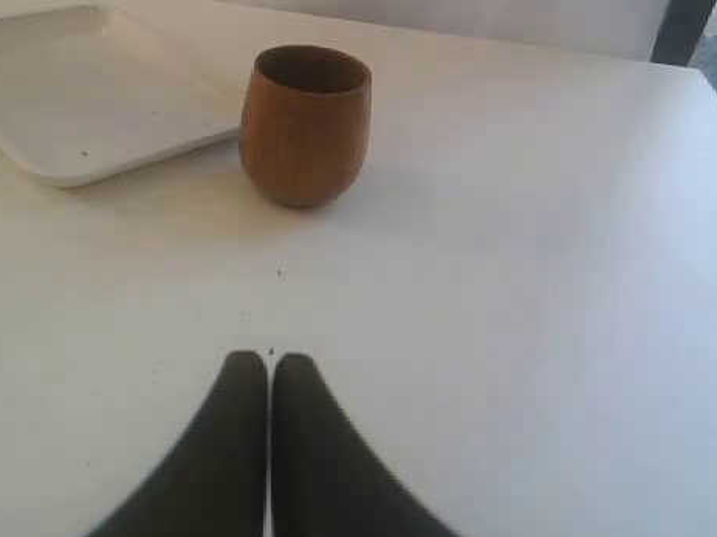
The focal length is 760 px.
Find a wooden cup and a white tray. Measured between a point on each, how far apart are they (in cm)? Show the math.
Wooden cup: pixel (305, 109), depth ≈ 39.6 cm
White tray: pixel (82, 93), depth ≈ 54.0 cm
Gap across the image ≈ 15.3 cm
Depth gap = 54.0 - 39.6 = 14.4 cm
Straight-line distance = √(gap across the image² + depth gap²) = √(15.3² + 14.4²) = 21.0 cm
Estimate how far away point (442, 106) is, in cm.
58.0
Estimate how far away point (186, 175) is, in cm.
46.4
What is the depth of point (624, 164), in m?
0.527
